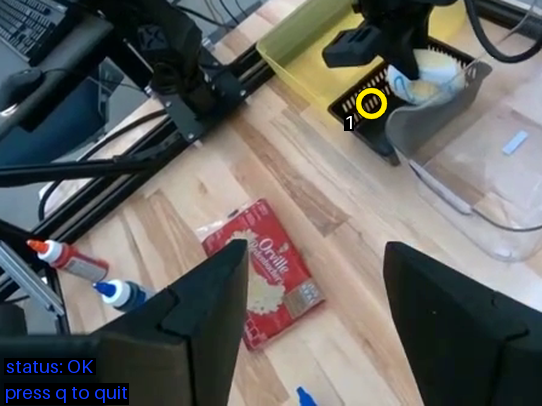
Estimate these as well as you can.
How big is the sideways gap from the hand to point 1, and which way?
4.2 inches right
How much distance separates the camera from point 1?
20.3 inches
